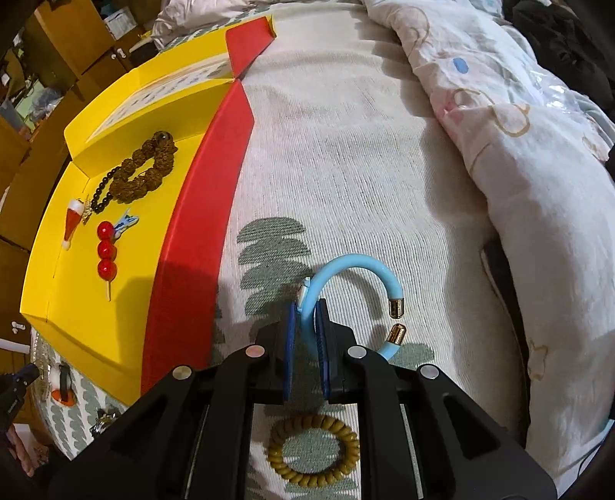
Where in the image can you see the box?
(184, 250)

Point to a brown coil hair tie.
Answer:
(313, 450)

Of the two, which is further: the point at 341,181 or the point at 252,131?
the point at 252,131

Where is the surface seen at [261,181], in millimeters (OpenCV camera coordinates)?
(-33, -52, 183)

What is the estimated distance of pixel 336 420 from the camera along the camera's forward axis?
11.0cm

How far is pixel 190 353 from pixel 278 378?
2.77 inches

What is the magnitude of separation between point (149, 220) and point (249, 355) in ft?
0.577

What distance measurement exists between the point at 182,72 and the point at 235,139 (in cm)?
26.8

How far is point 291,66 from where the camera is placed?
0.803 ft

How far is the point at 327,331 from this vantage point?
9.2cm

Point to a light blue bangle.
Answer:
(358, 269)

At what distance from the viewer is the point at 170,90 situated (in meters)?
0.216

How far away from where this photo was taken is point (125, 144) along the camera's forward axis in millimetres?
228

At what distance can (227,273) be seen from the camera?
0.505ft

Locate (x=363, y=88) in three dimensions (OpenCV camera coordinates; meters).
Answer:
(0.064, -0.172, 0.210)

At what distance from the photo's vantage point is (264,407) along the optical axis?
0.120 metres

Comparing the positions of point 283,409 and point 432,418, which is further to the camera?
point 283,409

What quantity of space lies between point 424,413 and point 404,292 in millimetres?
96

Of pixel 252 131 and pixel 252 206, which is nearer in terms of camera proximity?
pixel 252 206

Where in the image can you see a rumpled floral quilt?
[518, 154]

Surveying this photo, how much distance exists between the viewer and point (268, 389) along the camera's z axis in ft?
0.214
